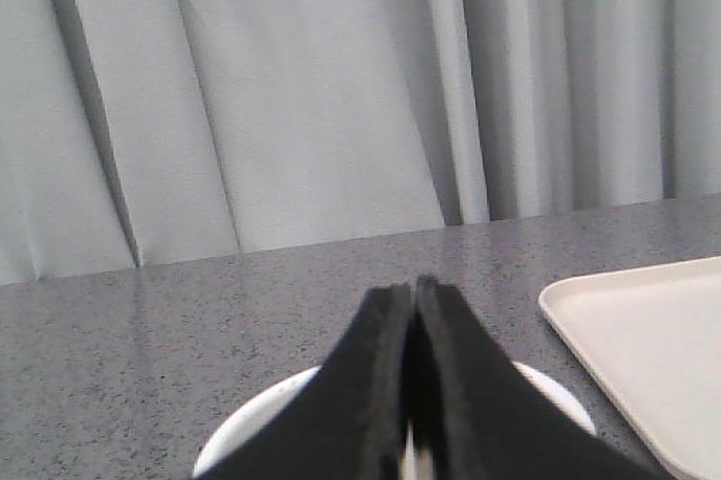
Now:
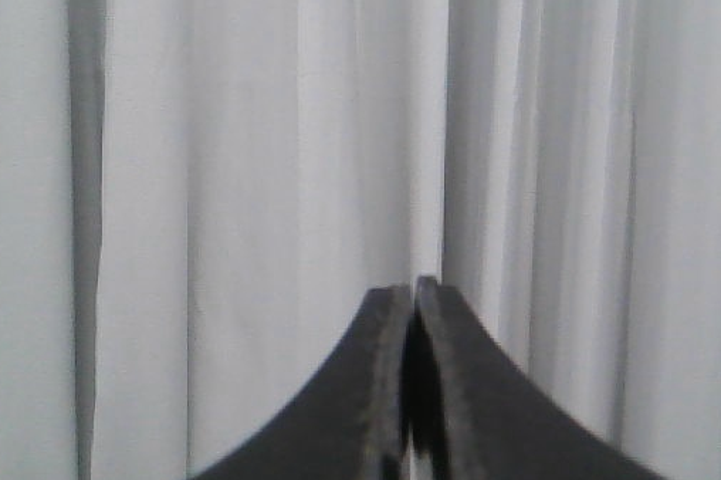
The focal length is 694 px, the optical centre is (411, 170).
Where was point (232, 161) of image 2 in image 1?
out of view
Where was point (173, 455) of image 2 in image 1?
[202, 156]
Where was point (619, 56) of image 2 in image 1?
out of view
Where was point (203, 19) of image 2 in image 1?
out of view
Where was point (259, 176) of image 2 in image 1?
out of view
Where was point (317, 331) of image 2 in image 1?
[325, 7]
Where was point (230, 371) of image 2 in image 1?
[243, 67]
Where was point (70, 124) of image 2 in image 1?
out of view
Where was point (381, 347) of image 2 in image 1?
on the gripper
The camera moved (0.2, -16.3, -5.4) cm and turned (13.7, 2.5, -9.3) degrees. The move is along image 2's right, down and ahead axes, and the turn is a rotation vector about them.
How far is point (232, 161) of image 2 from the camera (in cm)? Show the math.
Match in image 1: out of view, so can't triangulate
Depth: about 67.5 cm
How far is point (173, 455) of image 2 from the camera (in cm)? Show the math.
Match in image 1: (202, 156)
Lens distortion: small
With the camera's turn undone = (202, 156) rotated by (-13.7, -2.5, 9.3) degrees = (156, 287)
Parallax in y = 287 - 455 = -168 px
Pixels from centre = 287 - 170 = 117 px
Depth = (focal length * move down - pixels from centre * move ahead) / parallax = (694 * (-16.3) - 117 * (-5.4)) / (-168) = (-11312.2 - (-631.8)) / (-168) = -10680.4 / (-168) = 63.6 cm
